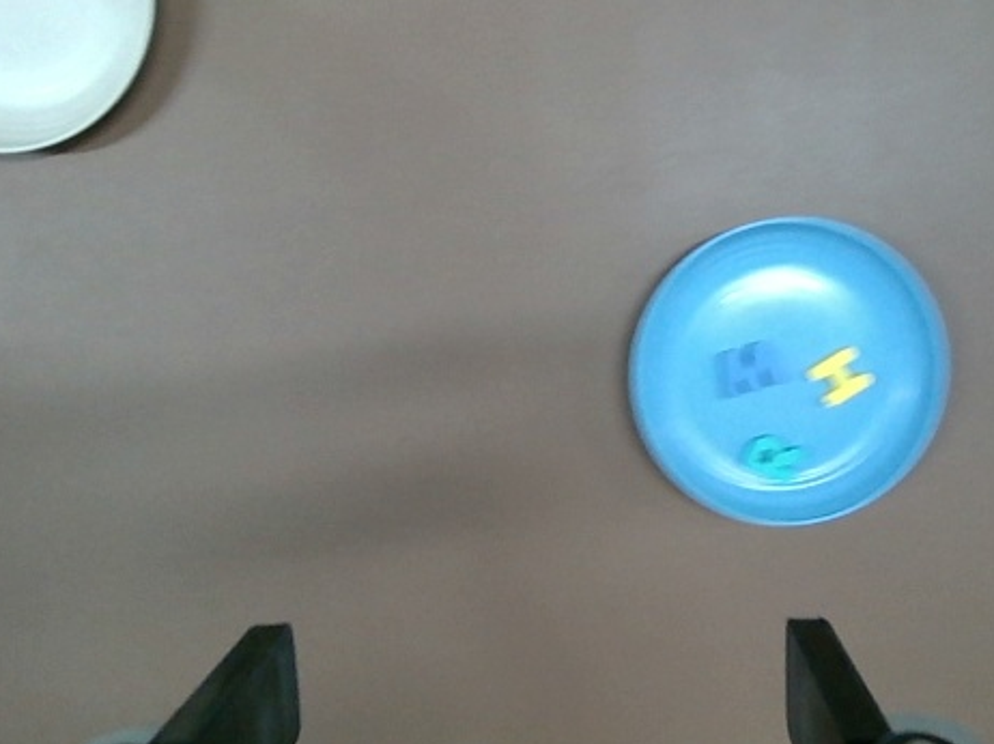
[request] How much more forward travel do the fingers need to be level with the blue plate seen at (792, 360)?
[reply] Approx. 0.380 metres.
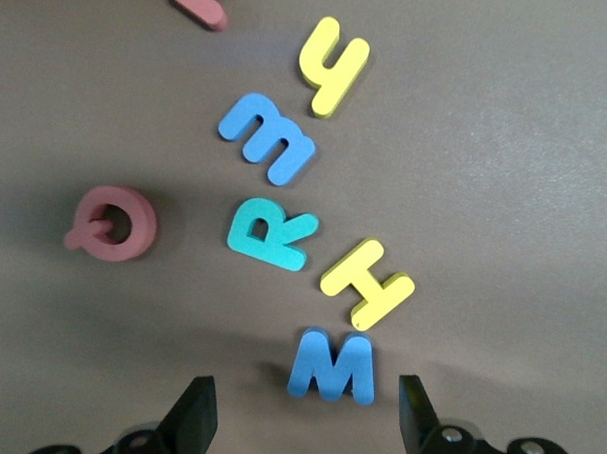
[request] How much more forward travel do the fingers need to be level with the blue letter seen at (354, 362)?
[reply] Approx. 0.013 metres.
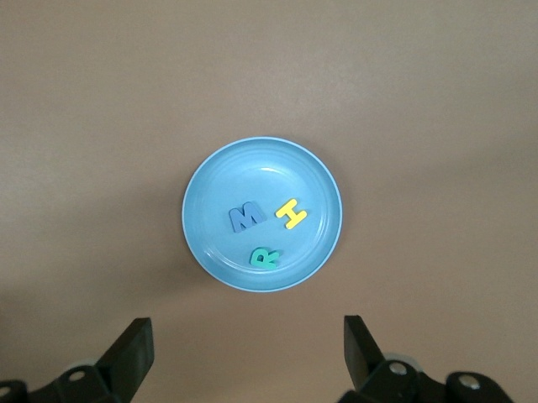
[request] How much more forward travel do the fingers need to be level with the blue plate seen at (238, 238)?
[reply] Approx. 0.259 metres.
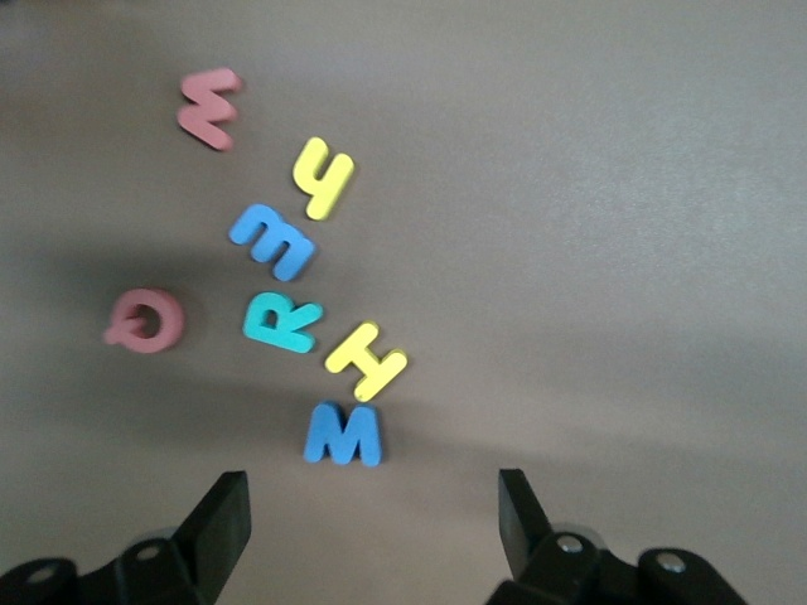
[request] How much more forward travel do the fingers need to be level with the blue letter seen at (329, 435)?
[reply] Approx. 0.079 metres.
